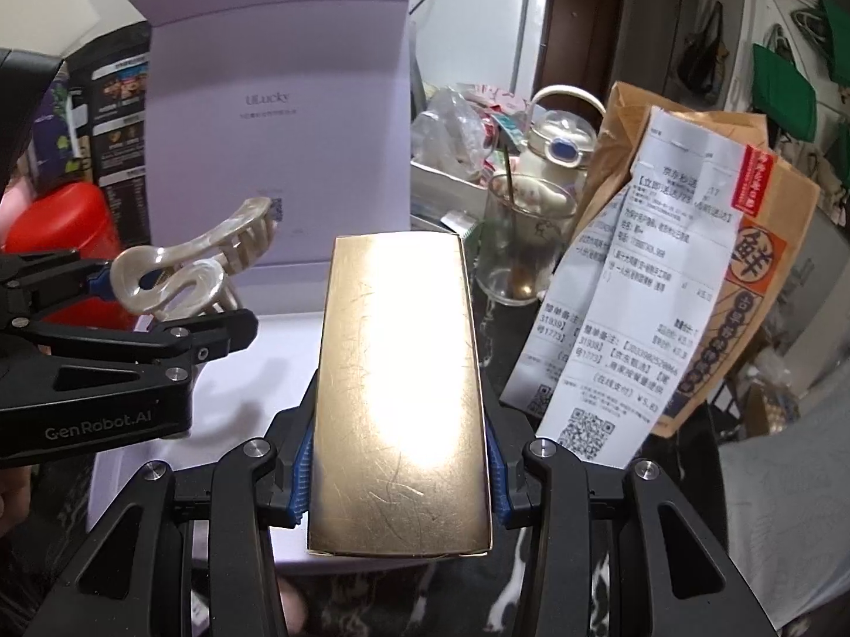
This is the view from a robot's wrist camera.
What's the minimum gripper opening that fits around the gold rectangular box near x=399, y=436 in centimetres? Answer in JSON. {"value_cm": 4.4}
